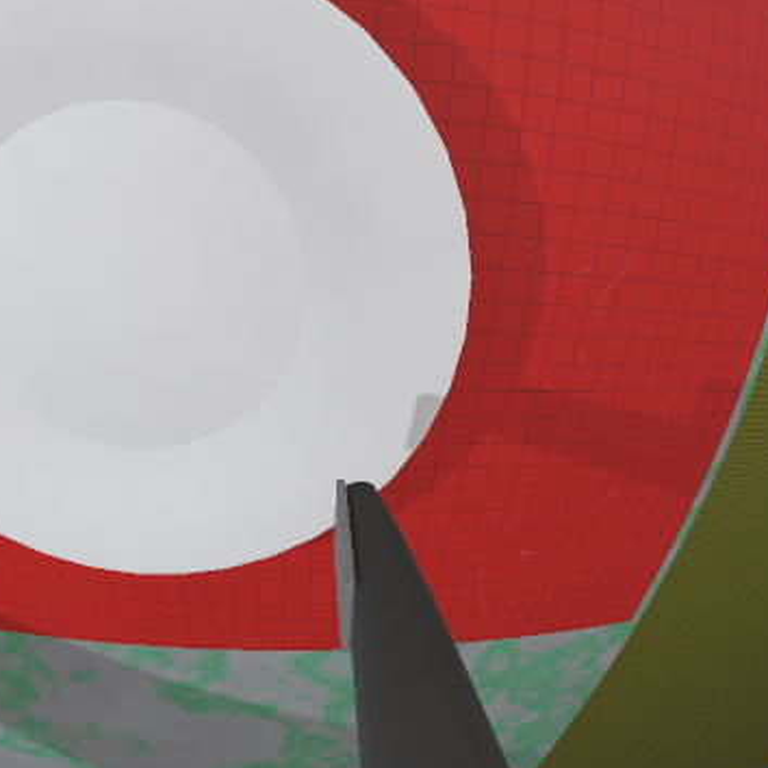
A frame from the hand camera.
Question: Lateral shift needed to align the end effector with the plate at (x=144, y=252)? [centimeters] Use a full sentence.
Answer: Measured left/right from the fingertips, the plate at (x=144, y=252) sits 1.8 cm left.

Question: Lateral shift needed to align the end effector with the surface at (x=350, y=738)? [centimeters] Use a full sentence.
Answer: Measured left/right from the fingertips, the surface at (x=350, y=738) sits 5.4 cm right.

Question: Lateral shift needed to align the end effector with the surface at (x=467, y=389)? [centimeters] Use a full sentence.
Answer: Measured left/right from the fingertips, the surface at (x=467, y=389) sits 8.3 cm right.

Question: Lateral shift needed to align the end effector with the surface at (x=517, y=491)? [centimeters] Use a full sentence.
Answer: Measured left/right from the fingertips, the surface at (x=517, y=491) sits 11.1 cm right.

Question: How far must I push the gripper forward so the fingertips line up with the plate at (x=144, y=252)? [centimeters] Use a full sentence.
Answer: The forward distance from the fingertips along the tool axis to the plate at (x=144, y=252) is 8.8 cm.

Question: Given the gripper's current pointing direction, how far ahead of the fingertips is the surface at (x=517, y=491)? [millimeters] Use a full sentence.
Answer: Moving straight along its axis, the tool tip reaches the level of the surface at (x=517, y=491) after 98 mm.

